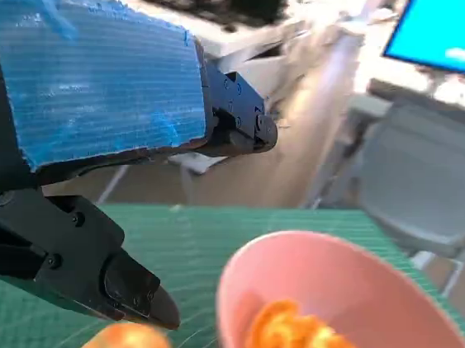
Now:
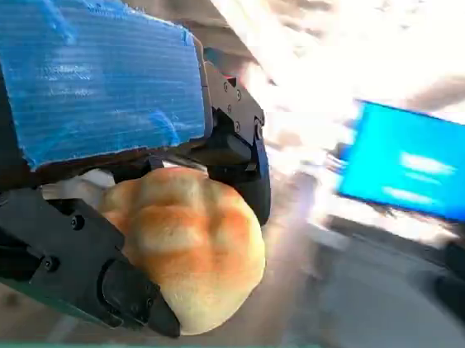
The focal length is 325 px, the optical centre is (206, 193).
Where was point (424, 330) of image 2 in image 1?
[447, 194]
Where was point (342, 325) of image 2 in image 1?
[367, 189]
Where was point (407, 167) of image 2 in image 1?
out of view
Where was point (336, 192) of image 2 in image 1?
[382, 53]
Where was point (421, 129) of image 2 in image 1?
out of view
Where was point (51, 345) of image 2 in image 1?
[119, 205]
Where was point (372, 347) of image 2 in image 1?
[393, 208]
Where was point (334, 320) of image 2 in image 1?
[361, 184]
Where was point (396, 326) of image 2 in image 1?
[420, 191]
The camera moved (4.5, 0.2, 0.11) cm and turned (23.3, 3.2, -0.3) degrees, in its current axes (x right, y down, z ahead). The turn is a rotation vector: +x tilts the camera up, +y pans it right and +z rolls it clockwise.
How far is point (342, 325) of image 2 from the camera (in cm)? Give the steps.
Same point in image 1: (367, 189)
Lens distortion: small
Corrected for the turn = (367, 189) rotated by (-23.3, -3.2, 0.3) degrees = (357, 327)
Parallax in x = 357 − 342 = 15 px
Pixels from centre = 357 − 206 = 151 px
Depth = (focal length × move right − pixels from centre × move ahead) ÷ parallax = (325 × 4.5 − 151 × 0.11) ÷ 15 = (1462.5 − 16.61) ÷ 15 = 1445.89 ÷ 15 = 96.4 cm
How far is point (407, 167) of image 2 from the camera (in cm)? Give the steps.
Same point in image 1: out of view, so can't triangulate
Depth ≈ 109.2 cm
